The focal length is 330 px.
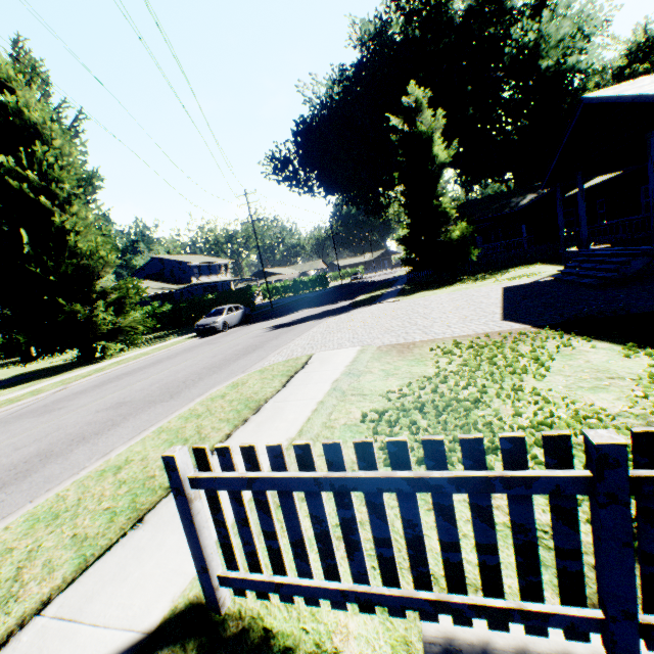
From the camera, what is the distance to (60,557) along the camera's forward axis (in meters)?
3.23

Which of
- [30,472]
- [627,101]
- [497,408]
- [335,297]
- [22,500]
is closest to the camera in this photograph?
[497,408]

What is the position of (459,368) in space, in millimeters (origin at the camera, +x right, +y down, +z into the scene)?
(2532, 792, 6258)

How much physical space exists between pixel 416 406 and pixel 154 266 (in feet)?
175

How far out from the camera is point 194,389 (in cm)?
876

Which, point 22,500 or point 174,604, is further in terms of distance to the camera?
point 22,500

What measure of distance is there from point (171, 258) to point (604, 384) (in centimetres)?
5319

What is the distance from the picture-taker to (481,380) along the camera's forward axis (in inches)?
222

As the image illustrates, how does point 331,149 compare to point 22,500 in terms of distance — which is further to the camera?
point 331,149

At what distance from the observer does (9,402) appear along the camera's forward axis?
12031 millimetres

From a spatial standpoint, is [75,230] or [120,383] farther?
[75,230]

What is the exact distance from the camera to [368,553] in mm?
2773

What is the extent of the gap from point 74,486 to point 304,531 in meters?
4.28

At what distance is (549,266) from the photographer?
69.2ft

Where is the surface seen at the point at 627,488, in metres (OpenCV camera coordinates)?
(1.36, 0.73, 1.47)

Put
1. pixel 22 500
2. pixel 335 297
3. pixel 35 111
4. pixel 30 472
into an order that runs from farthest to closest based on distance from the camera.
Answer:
pixel 335 297
pixel 35 111
pixel 30 472
pixel 22 500

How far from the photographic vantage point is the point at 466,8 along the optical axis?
40688 millimetres

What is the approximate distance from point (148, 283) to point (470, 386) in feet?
158

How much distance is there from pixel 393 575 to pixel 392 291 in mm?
23444

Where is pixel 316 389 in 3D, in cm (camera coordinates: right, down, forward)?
(-22, 126, 656)

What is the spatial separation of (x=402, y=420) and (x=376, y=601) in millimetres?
2717

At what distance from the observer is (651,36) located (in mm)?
40125

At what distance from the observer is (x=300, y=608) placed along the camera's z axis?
2434mm
